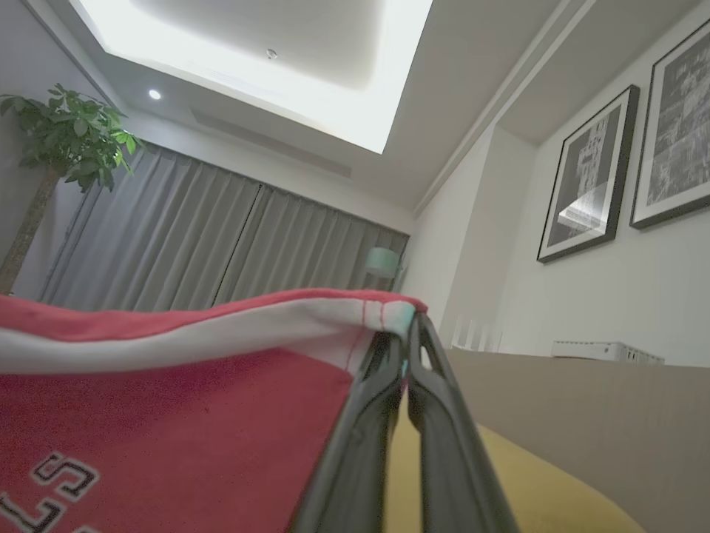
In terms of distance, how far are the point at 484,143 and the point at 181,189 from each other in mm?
2953

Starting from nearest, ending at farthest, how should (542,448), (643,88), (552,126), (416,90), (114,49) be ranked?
1. (542,448)
2. (643,88)
3. (552,126)
4. (416,90)
5. (114,49)

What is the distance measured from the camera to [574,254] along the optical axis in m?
1.316

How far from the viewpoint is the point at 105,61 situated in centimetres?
338.9

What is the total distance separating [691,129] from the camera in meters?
0.910

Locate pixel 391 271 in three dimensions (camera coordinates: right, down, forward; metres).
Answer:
(0.329, 0.044, 3.266)

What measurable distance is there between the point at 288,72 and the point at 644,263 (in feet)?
8.384

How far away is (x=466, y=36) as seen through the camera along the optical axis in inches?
73.37

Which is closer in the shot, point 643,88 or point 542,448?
point 542,448

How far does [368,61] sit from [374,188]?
5.162 ft

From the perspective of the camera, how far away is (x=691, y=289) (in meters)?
0.784

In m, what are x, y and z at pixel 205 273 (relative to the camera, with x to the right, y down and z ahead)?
(-1.405, 0.076, 3.658)

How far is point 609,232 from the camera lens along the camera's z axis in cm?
112.3

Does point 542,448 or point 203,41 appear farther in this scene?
point 203,41

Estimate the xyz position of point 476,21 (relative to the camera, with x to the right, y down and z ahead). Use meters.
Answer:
(0.586, -1.178, 1.770)

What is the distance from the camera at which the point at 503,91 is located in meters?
1.914

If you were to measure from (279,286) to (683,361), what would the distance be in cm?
319.7

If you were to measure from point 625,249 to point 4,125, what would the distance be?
3.737m

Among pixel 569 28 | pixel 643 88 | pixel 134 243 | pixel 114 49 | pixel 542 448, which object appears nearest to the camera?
pixel 542 448

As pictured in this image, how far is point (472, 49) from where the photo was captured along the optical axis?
75.39 inches

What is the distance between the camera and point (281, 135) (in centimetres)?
353.6

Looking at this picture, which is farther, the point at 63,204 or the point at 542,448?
the point at 63,204

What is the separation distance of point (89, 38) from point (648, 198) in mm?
3860
